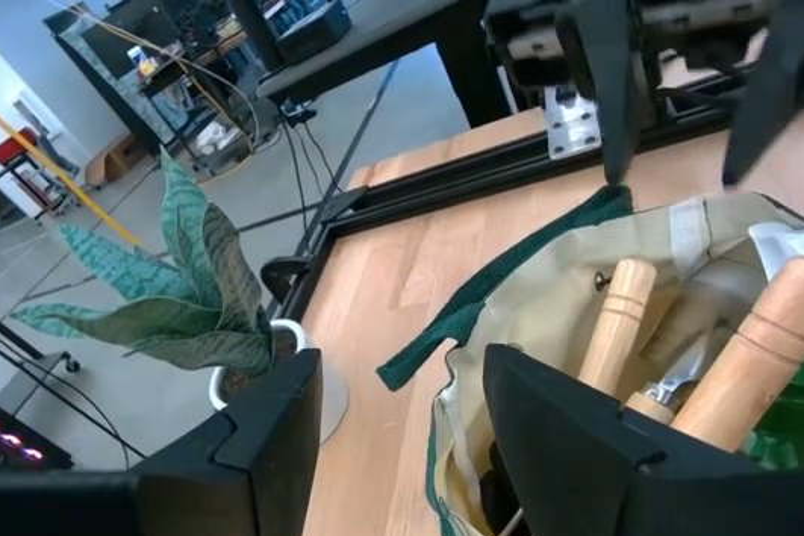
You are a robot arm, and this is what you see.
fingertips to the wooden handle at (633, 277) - 16 cm
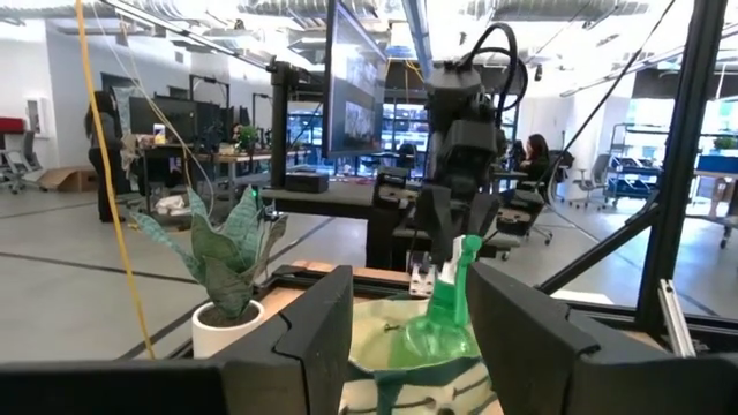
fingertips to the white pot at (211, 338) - 44 cm
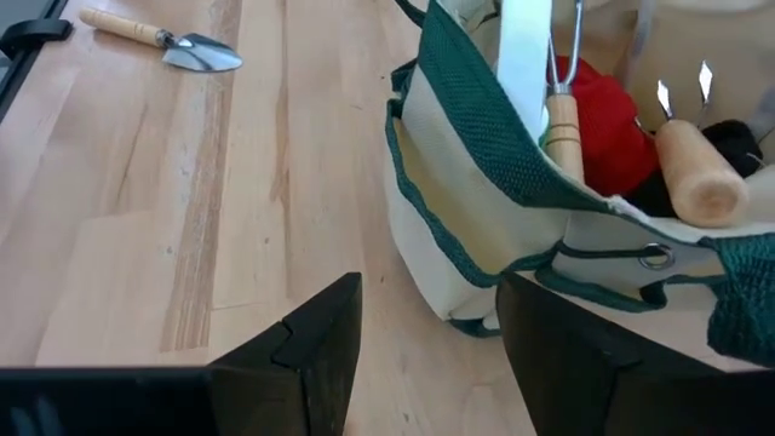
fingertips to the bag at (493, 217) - 4 cm
